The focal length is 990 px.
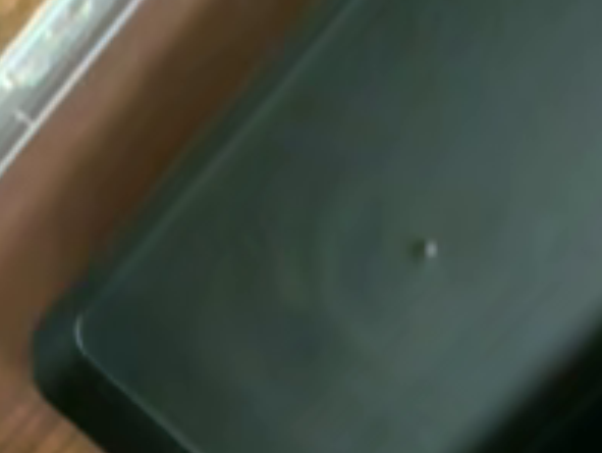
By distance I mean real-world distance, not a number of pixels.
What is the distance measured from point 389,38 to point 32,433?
8.71 inches

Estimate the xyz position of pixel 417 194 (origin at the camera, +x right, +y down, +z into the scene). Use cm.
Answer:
(4.2, -1.2, 40.1)

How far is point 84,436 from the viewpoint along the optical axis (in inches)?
15.76

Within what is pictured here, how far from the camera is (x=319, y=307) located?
1.340 feet

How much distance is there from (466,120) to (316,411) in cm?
12.9

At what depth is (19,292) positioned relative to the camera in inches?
16.22

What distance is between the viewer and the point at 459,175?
40.0 centimetres

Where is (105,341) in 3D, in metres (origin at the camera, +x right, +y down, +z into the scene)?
(-0.083, 0.049, 0.414)

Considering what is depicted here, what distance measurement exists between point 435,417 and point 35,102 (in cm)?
20.4

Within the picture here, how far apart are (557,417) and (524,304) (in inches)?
1.83

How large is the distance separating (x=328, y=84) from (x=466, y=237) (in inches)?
3.10

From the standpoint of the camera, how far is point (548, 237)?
40.3 cm

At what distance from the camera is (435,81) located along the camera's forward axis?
0.395 meters

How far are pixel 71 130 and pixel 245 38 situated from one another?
8.0cm

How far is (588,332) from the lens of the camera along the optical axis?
0.408 metres

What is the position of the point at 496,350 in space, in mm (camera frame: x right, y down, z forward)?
(73, 48, 409)

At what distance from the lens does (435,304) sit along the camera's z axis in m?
0.407

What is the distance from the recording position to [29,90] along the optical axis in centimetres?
36.5
